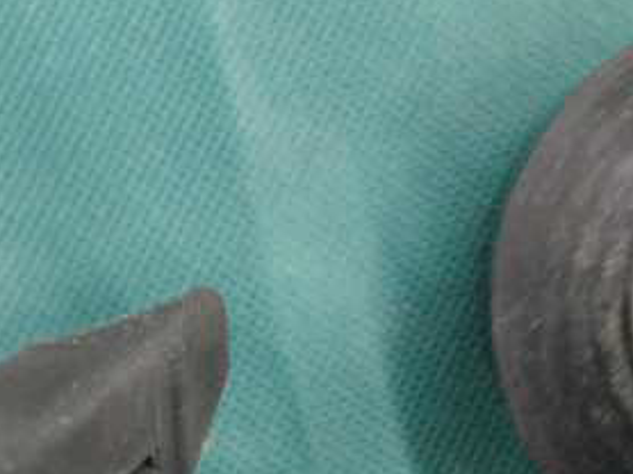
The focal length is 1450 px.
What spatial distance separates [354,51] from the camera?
18.1 centimetres

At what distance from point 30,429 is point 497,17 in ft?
0.294

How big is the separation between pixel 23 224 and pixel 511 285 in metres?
0.061

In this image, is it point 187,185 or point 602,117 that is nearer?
point 602,117

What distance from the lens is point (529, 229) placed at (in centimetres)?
16.1

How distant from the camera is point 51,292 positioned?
181 millimetres

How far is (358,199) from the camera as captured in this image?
0.181 m

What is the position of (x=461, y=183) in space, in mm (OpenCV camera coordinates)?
(18, -7, 181)

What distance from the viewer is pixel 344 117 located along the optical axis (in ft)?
0.595

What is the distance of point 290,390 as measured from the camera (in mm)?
181

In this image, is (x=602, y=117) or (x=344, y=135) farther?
(x=344, y=135)

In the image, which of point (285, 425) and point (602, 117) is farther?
point (285, 425)

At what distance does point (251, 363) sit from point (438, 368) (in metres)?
0.023

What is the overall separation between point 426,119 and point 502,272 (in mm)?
28

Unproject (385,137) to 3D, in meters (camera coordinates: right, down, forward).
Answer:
(0.009, -0.012, 0.181)

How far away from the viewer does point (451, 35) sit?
0.181 metres

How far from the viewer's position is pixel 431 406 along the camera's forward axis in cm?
18.1

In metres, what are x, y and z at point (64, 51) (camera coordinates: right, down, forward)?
(-0.031, -0.023, 0.182)

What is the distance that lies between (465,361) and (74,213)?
0.052 meters

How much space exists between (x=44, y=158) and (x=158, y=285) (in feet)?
0.069

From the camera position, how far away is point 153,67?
0.182m
